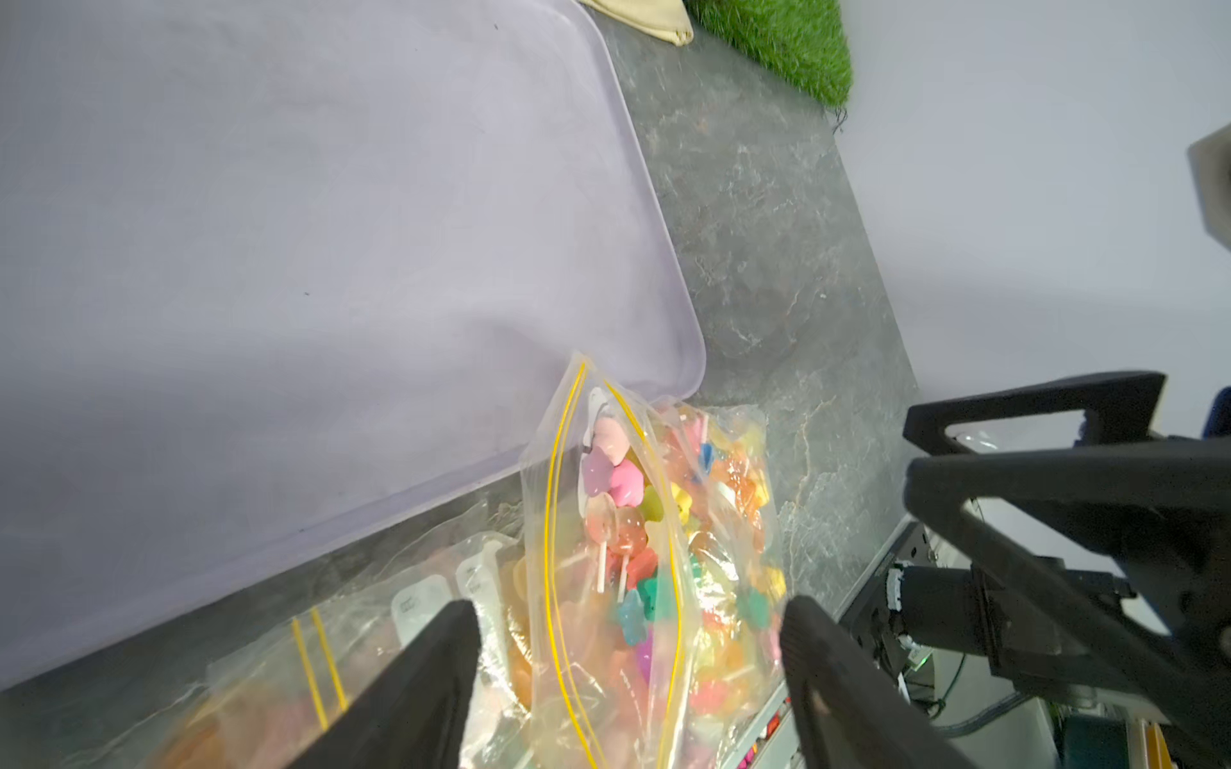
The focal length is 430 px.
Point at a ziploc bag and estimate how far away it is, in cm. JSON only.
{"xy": [613, 599], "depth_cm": 18.9}
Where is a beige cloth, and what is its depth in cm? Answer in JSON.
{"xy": [673, 27], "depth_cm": 37.2}
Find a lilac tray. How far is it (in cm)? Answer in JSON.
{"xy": [331, 217], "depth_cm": 18.1}
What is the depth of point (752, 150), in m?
0.427
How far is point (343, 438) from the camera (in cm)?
16.6
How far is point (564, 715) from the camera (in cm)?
16.8
